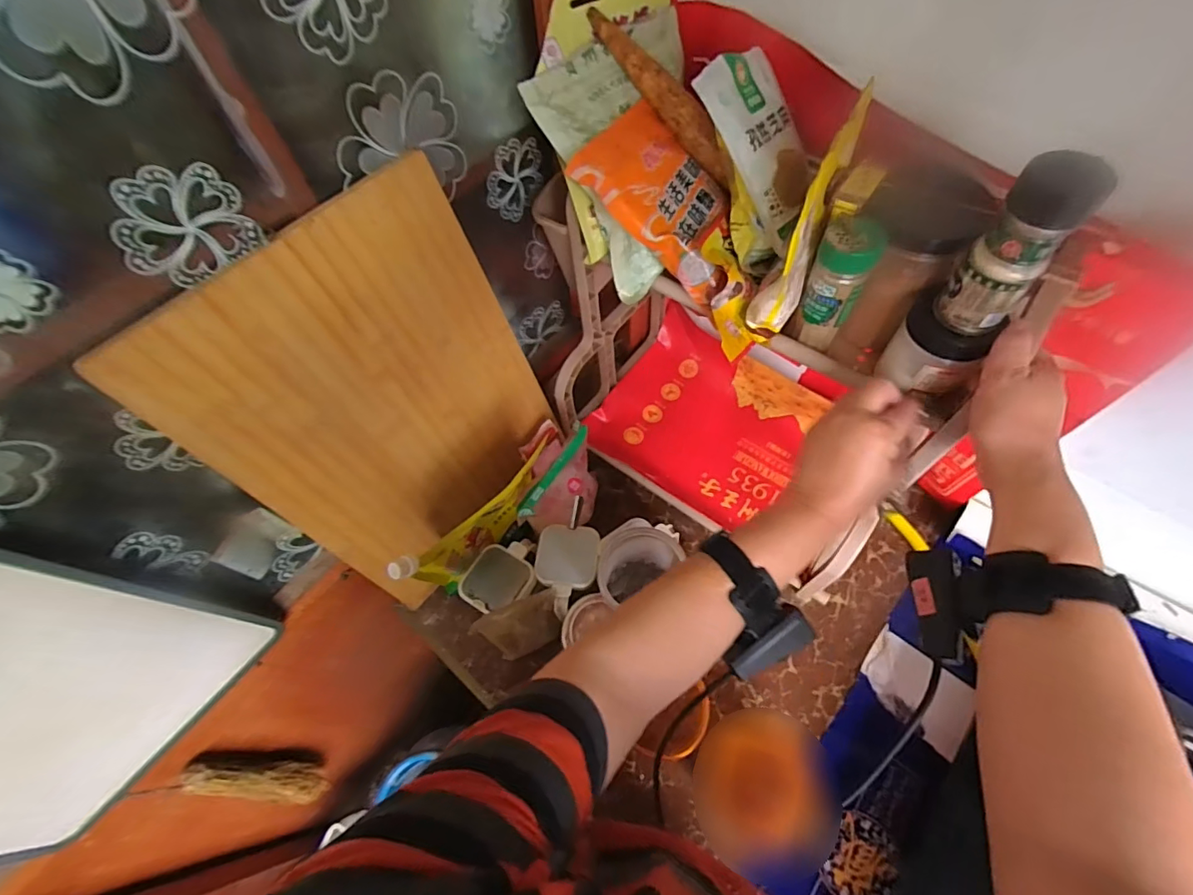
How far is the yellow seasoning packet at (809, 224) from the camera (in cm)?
39.6
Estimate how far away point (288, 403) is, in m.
0.53
